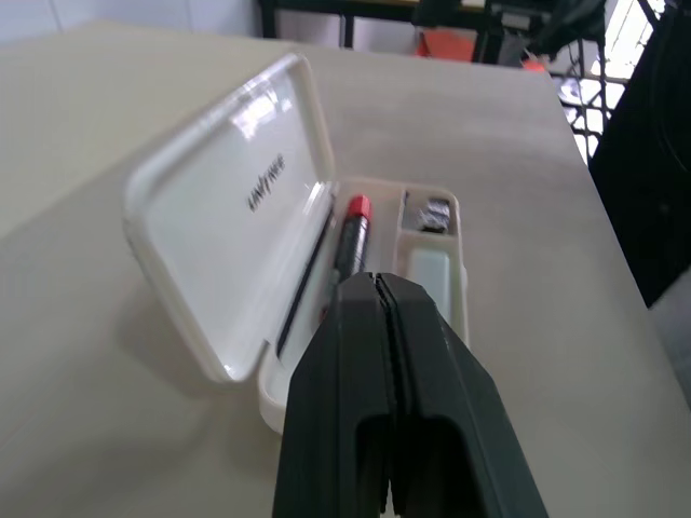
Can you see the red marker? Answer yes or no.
Yes
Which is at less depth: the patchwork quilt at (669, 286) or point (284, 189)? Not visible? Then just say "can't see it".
can't see it
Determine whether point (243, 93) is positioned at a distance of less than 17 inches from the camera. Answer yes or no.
Yes
